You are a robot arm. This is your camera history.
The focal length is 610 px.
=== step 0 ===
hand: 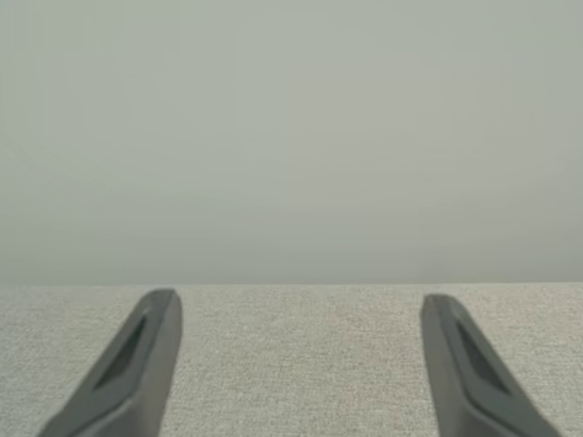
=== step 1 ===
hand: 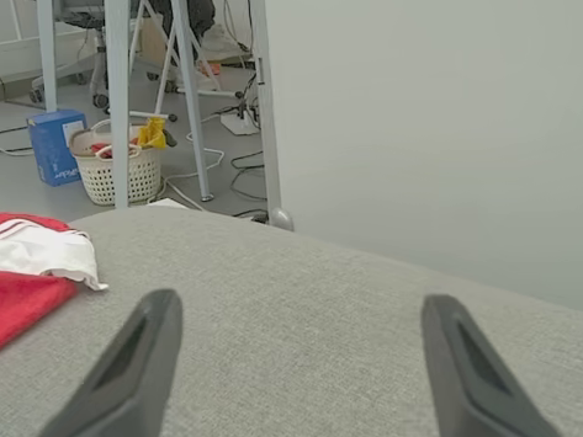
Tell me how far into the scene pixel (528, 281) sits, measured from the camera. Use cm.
Somewhere near 64.2cm.
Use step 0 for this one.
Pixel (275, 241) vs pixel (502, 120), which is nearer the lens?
Pixel (502, 120) sits closer.
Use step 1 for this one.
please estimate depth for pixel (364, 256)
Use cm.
Depth: 49.6cm.
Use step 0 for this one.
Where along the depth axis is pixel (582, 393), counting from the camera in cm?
I'd say 33.5cm.
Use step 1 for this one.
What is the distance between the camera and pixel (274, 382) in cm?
Estimated at 32.5cm.
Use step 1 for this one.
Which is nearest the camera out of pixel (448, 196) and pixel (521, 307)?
Pixel (521, 307) is in front.
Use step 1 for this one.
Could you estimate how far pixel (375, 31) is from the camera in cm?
Somewhere near 66.9cm.
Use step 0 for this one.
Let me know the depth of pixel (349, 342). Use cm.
Maybe 39.7cm.
